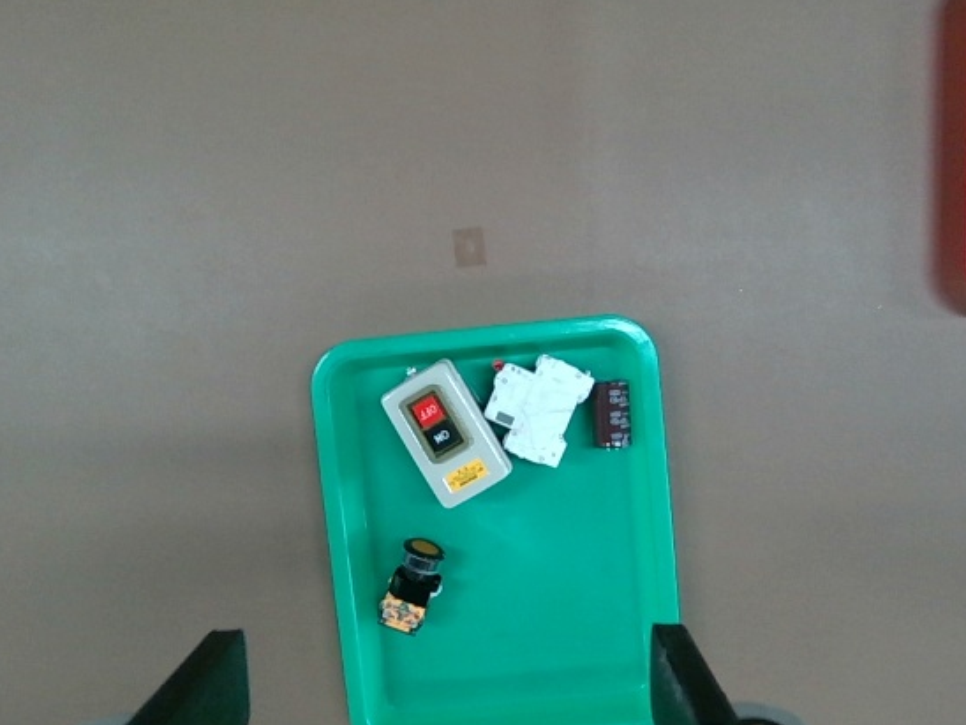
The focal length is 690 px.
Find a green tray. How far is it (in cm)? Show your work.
Position in the image: (527, 657)
Edges: (332, 555), (671, 521)
Span in pixels = √((671 − 332)² + (555 − 521)²) = 341 px
Physical span ≈ 26.1 cm
Distance = focal length × physical span / span in pixels = 690 × 26.1 / 341 = 52.8 cm
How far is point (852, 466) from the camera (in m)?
0.54
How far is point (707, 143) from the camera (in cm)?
52.7
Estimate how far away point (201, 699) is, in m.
0.13
